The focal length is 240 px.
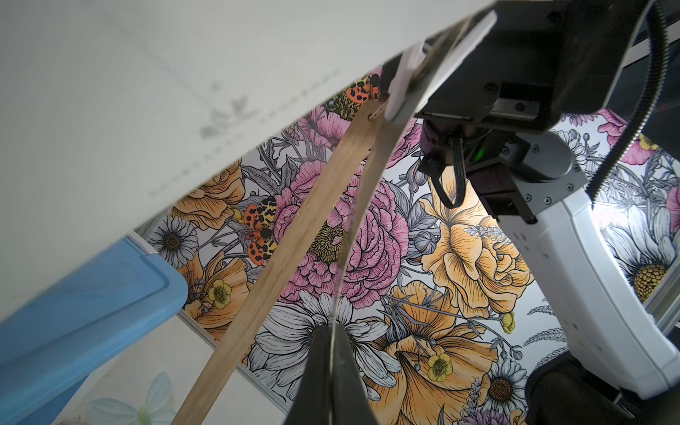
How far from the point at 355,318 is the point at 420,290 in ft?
0.55

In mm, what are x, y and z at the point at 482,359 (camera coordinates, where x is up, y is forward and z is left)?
(-335, 554, -348)

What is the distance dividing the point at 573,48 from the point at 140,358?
1.932 feet

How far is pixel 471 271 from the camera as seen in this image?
0.56 m

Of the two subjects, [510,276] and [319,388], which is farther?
[510,276]

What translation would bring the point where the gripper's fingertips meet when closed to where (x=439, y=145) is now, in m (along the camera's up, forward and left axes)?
(0.103, 0.128, -0.100)

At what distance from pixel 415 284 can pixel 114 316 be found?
21.00 inches

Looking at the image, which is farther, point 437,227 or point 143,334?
point 437,227

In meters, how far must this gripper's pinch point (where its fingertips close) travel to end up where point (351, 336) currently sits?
0.53

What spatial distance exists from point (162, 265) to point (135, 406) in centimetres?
20.0

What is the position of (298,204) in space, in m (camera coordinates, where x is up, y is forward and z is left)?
(0.004, 0.583, 0.085)

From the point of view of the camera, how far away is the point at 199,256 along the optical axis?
1.934ft

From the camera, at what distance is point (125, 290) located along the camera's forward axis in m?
0.23

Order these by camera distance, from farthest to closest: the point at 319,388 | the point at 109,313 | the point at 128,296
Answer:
the point at 128,296, the point at 109,313, the point at 319,388

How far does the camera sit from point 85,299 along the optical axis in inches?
7.89

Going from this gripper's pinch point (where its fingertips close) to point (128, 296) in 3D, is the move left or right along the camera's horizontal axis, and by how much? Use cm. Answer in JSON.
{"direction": "left", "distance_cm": 19.7}

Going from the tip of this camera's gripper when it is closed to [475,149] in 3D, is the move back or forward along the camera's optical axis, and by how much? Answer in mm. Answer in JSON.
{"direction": "forward", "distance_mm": 134}

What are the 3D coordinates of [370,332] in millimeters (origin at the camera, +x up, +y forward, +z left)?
(-281, 567, -91)

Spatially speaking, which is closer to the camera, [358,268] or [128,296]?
[128,296]

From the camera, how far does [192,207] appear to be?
0.59 meters

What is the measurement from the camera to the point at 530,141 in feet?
0.67

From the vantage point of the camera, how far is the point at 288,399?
567 millimetres

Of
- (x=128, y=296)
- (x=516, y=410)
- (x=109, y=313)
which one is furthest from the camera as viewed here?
(x=516, y=410)

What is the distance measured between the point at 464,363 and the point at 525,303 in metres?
0.19

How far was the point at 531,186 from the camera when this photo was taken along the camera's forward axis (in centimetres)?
21.1

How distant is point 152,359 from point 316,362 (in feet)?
1.55

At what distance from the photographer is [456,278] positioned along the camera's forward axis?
0.56 meters
